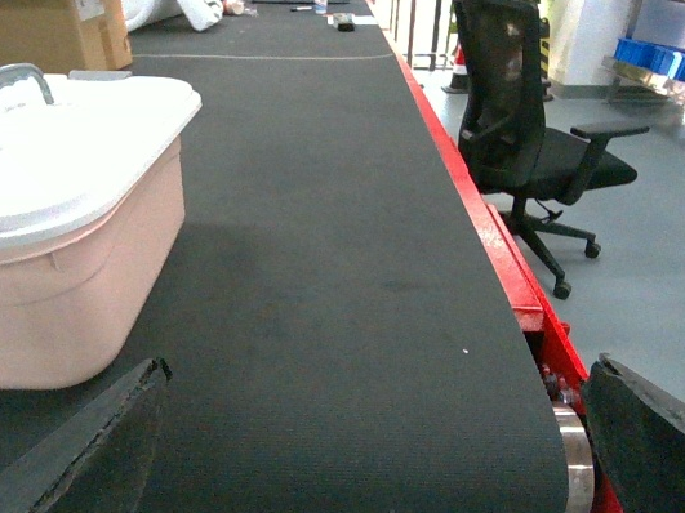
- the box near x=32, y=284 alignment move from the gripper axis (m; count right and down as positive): [-0.184, 0.096]
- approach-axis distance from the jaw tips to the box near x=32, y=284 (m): 0.177
